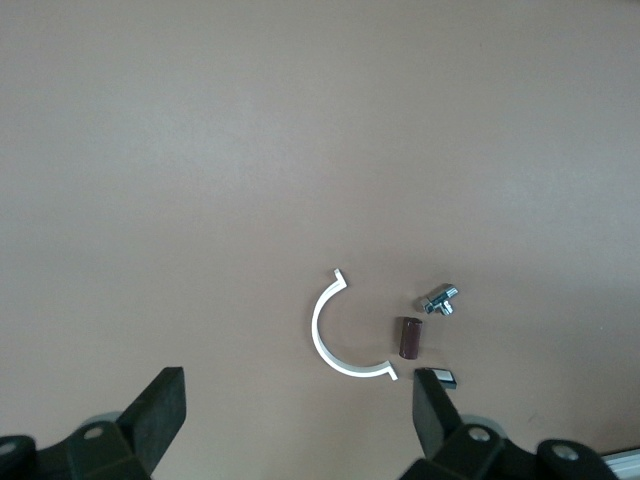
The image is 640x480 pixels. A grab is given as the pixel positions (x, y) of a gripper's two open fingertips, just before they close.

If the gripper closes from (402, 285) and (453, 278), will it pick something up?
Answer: No

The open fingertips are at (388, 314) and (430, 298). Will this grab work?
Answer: No

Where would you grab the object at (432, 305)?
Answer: [[432, 287], [449, 316]]

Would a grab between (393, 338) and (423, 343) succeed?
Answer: Yes

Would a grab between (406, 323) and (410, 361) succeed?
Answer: No

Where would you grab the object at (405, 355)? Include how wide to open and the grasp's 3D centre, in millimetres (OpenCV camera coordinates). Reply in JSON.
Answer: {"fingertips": [[394, 334], [423, 338]], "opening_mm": 48, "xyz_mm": [139, 149, 625]}

